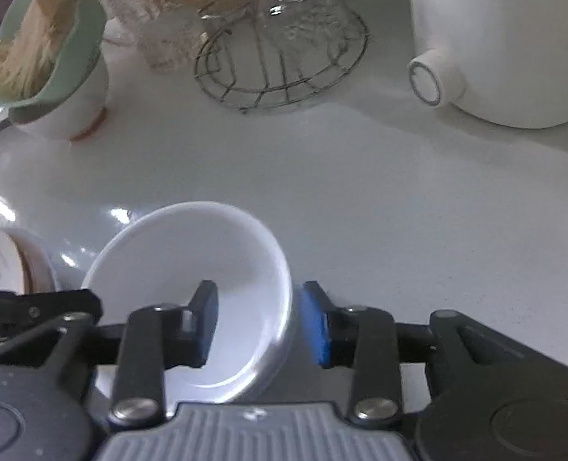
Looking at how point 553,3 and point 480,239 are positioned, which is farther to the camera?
point 480,239

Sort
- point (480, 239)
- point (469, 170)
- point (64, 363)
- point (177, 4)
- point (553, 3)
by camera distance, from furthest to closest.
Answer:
point (177, 4), point (469, 170), point (480, 239), point (553, 3), point (64, 363)

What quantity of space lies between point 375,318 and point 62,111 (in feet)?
1.097

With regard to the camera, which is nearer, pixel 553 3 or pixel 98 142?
pixel 553 3

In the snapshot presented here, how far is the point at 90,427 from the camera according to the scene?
1.96 inches

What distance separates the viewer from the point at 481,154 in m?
0.263

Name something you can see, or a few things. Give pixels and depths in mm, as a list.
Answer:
- white electric cooker [510,12]: 181 mm

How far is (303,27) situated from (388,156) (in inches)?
4.33

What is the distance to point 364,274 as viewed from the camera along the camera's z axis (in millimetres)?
246

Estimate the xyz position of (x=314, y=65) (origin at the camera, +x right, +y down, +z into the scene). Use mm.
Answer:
(28, -146, 342)

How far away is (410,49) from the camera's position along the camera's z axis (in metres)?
0.328

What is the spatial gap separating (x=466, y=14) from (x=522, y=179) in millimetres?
117

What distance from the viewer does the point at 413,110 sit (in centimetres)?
29.5

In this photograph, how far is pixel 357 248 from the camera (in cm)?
25.5

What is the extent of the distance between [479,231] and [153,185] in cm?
24.9

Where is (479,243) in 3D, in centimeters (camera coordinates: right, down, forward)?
(12.2, 1.0, 23.5)

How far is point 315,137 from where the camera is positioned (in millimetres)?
306

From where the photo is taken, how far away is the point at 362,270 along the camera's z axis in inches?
9.75
